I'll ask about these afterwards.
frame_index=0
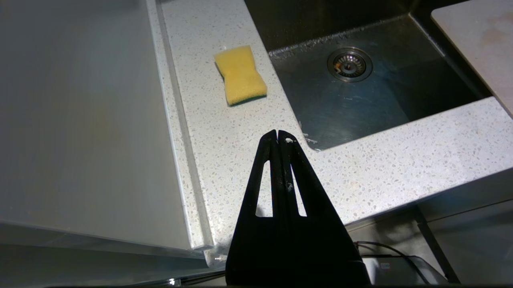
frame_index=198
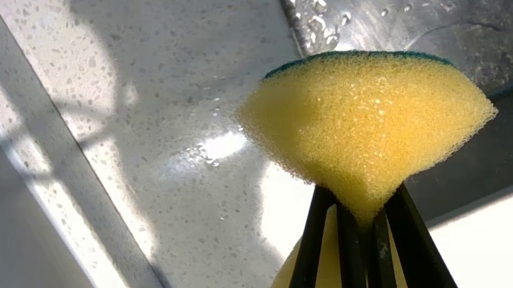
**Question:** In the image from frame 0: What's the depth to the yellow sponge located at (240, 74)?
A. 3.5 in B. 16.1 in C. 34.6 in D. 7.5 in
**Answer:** B

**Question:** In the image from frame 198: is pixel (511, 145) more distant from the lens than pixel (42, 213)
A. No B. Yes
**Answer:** B

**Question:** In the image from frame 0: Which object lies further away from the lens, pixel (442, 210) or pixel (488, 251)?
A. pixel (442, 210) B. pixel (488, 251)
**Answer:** A

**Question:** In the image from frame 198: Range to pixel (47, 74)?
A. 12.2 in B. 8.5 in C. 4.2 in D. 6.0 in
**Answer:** A

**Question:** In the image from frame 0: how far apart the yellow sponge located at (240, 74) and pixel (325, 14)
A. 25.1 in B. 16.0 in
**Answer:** B

